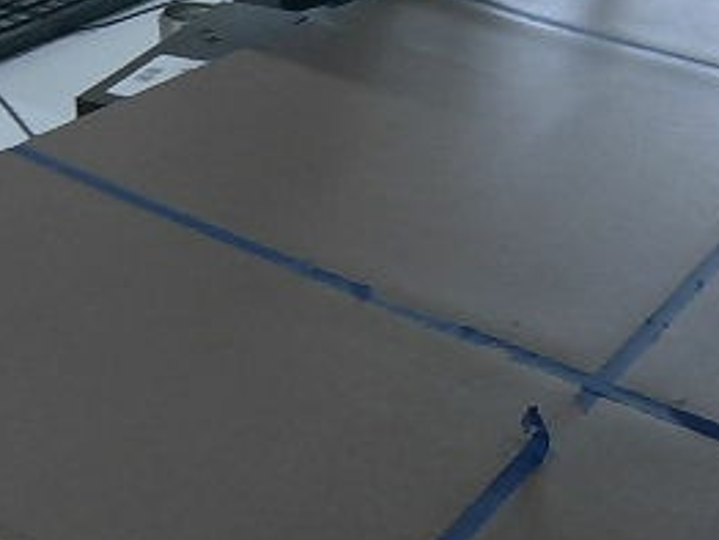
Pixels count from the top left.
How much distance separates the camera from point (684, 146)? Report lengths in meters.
The camera is 0.810 meters from point (684, 146).
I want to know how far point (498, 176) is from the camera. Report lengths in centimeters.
77.0 centimeters or so.
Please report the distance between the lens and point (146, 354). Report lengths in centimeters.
It's 61.3 centimeters away.
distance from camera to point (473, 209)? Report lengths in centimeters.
About 73.5 centimeters.
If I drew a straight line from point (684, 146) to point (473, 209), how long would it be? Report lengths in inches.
The distance is about 6.6 inches.
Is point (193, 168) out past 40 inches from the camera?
No.
